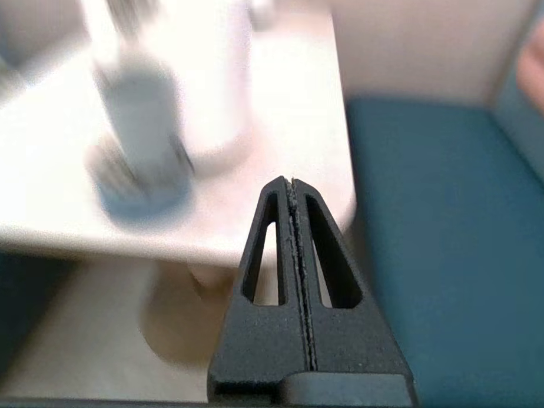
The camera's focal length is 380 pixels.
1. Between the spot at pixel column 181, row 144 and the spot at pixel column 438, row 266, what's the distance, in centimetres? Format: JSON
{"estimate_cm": 62.0}
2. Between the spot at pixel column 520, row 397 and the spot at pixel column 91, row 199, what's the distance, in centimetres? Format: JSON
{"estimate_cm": 72.9}
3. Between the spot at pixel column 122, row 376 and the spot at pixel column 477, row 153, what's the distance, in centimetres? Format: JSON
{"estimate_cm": 123.0}
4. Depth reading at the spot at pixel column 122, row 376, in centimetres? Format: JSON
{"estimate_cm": 103.3}
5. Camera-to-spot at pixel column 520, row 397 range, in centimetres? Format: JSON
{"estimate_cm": 62.0}
